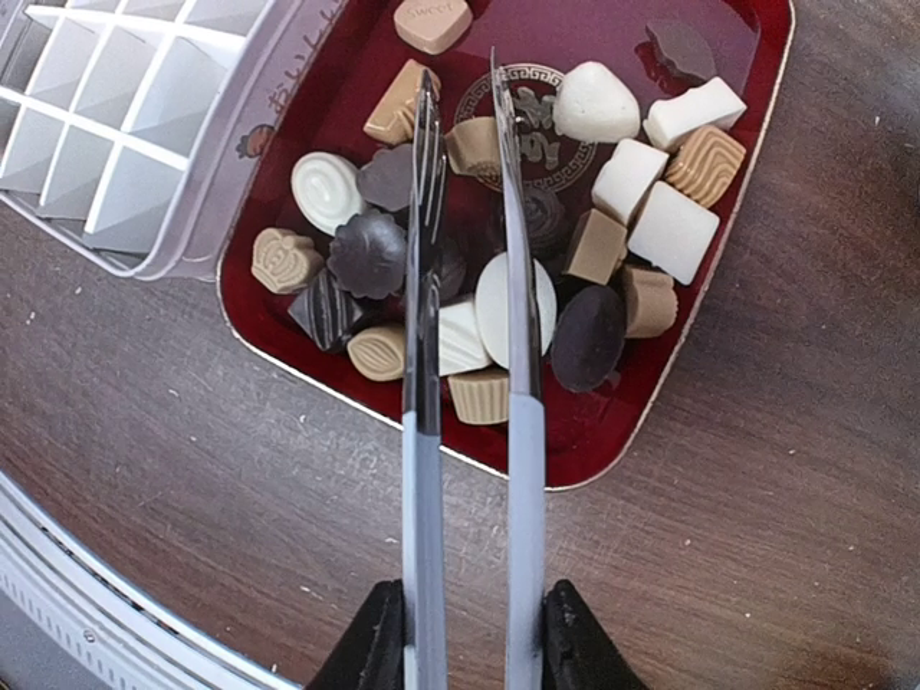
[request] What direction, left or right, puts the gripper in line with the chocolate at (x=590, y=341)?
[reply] right
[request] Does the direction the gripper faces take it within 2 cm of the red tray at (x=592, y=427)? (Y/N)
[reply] N
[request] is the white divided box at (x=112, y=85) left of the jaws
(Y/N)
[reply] Y
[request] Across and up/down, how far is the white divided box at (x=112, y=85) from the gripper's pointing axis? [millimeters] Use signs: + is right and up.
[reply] [-156, 127]
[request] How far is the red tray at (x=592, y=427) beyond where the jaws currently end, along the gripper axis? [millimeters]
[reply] 89
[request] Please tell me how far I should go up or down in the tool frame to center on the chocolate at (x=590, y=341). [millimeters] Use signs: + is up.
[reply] 22
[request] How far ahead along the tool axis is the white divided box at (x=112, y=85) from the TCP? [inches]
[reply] 4.8
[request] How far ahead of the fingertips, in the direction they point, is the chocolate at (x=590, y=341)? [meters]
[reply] 0.085
